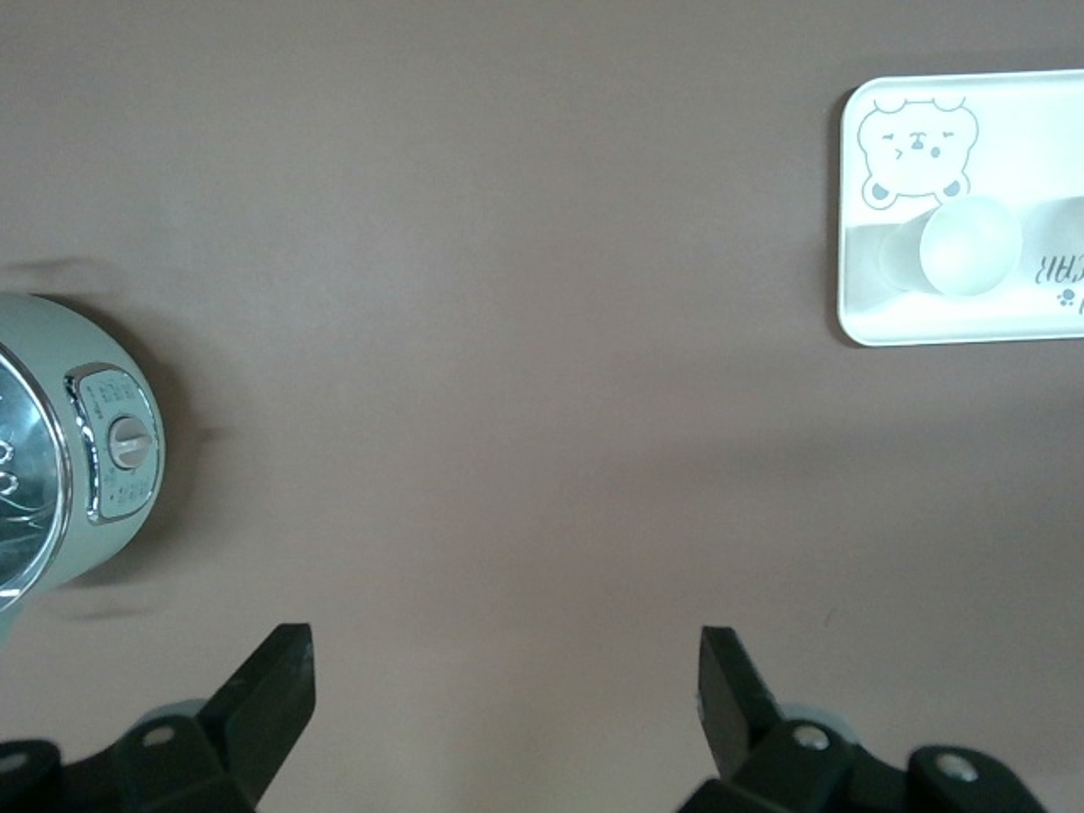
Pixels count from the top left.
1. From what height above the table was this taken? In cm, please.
57.8
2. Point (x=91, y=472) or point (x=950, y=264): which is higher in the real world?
point (x=91, y=472)
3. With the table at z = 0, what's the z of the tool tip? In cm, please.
42.5
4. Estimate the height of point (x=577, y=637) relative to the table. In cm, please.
0.0
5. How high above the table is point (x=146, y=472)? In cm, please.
6.4
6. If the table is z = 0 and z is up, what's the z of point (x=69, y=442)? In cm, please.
12.5
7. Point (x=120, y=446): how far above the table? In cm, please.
9.2
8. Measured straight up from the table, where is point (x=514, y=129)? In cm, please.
0.0
